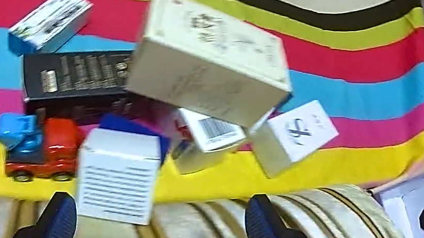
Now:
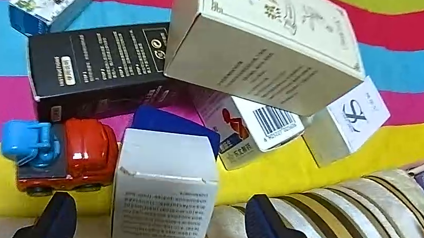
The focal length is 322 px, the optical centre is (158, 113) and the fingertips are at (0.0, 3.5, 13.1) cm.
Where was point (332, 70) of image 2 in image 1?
[257, 82]
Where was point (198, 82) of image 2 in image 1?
[151, 95]
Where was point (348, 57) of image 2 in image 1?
[274, 73]
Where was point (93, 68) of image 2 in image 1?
[71, 80]
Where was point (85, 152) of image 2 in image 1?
[60, 144]
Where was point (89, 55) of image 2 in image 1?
[69, 71]
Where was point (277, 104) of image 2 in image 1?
[219, 116]
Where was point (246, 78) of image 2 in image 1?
[188, 91]
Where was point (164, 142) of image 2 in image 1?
[120, 138]
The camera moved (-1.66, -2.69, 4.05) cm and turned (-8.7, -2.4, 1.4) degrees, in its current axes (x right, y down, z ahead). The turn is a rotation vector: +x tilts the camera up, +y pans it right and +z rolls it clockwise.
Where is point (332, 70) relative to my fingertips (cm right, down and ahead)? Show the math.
Match in image 1: (257, 82)
Lens distortion: too large to triangulate
Depth by eye ~ 13.6 cm
Right of the camera ~ 8.3 cm
Down from the camera ~ -2.1 cm
From the fingertips = (right, down, depth) - fingertips = (8.3, -2.1, 13.6) - (0.0, 3.5, 13.1) = (8.3, -5.6, 0.5) cm
Would the fingertips close on that exact spot? no
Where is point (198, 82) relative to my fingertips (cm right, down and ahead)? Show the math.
Match in image 1: (151, 95)
Lens distortion: small
Corrected for the turn = (151, 95) rotated by (8.7, 2.4, -1.4) degrees = (163, 45)
Shift in y = 45 - 82 = -37 px
Pixels from centre = 45 - 113 = -68 px
Depth = (focal length * move down - pixels from centre * move ahead) / shift = (322 * (-2.69) - (-68) * 4.05) / (-37) = (-866.18 - (-275.4)) / (-37) = -590.78 / (-37) = 16.0 cm
Right of the camera = (x - centre x) * depth / focal length = (198 - 158) * 16.0 / 322 = 2.0 cm
Down from the camera = (y - centre y) * depth / focal length = (82 - 113) * 16.0 / 322 = -1.5 cm
From the fingertips = (right, down, depth) - fingertips = (2.0, -1.5, 16.0) - (0.0, 3.5, 13.1) = (2.0, -5.0, 2.9) cm
Would the fingertips close on that exact spot? no
